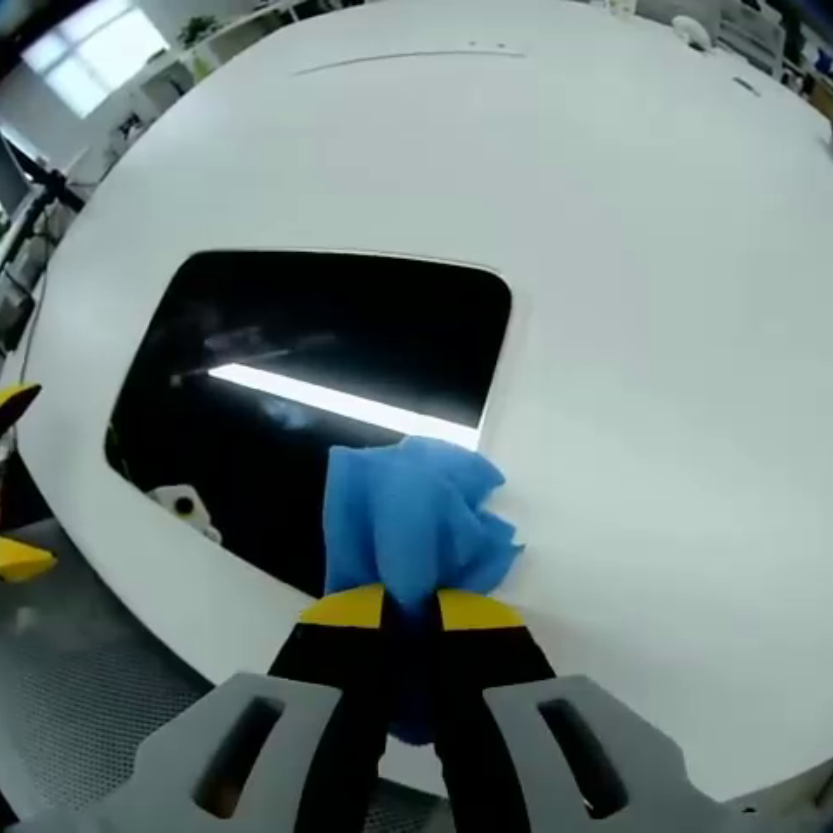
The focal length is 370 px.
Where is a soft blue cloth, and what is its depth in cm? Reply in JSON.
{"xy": [408, 528], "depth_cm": 10.2}
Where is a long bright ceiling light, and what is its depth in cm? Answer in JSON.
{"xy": [361, 408], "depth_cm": 15.4}
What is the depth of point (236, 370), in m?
0.178
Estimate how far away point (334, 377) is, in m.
0.161
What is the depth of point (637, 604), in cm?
11.1
